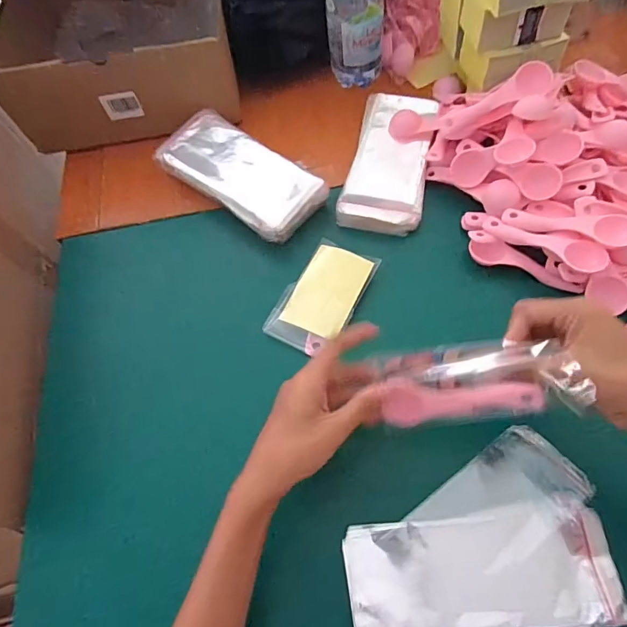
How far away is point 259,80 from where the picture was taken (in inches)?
22.72

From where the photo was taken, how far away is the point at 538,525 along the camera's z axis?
30.6cm

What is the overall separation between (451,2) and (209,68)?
11.41 inches

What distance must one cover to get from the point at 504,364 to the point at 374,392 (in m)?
0.090

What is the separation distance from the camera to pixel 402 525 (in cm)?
31.8

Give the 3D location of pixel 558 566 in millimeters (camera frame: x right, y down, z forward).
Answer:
(176, 182, 292)

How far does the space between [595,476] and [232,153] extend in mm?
458

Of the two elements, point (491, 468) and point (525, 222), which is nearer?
point (491, 468)

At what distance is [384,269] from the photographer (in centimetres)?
43.3

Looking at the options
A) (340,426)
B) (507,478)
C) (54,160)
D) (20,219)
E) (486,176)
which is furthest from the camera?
(54,160)

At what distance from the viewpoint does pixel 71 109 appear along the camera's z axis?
0.508 m

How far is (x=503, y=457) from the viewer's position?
1.094 feet

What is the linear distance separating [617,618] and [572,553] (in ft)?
0.137

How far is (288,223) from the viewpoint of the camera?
1.439ft

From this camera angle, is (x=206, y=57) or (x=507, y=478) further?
(x=206, y=57)

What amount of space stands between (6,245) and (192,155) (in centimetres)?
22.0

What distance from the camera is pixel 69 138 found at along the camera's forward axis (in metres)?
0.532

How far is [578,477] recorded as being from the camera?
1.023 ft

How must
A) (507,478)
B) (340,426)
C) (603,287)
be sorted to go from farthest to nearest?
(603,287) → (507,478) → (340,426)

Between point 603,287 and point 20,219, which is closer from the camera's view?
point 603,287

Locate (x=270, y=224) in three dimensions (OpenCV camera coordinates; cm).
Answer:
(-4.1, -8.8, 43.4)

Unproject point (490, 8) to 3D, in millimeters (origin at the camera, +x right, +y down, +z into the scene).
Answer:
(176, -299, 426)

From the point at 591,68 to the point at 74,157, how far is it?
0.608m
